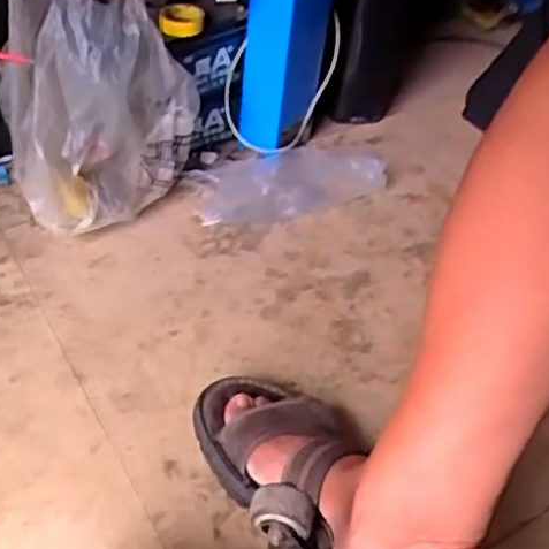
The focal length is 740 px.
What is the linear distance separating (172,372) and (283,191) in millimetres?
319

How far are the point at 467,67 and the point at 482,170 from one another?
1.125m

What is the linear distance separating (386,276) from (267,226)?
0.550 feet

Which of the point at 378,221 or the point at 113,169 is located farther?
the point at 378,221

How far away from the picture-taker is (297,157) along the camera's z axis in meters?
1.060

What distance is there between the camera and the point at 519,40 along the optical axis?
52.5 cm

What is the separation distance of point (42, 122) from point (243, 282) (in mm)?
299

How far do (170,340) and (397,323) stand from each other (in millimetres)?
268

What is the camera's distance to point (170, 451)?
0.722 meters

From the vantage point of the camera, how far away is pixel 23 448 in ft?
2.312

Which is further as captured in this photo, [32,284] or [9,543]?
[32,284]

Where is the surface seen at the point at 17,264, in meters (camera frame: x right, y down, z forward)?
(-0.310, -0.013, 0.876)

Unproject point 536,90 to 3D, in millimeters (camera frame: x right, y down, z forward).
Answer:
(124, -87, 354)

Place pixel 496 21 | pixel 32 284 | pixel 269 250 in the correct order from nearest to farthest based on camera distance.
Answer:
1. pixel 32 284
2. pixel 269 250
3. pixel 496 21

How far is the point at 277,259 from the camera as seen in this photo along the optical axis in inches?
36.65

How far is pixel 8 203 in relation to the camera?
0.955 m

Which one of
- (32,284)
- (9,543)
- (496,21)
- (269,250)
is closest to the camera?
(9,543)

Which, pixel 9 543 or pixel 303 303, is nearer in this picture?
pixel 9 543

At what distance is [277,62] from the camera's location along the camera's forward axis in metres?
1.004

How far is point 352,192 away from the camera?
1.020 metres

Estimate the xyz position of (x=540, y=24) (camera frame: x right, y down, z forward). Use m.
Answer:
(0.185, -0.175, 0.520)

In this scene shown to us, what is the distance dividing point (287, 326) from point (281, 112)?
343 mm

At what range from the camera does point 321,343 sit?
2.743 feet
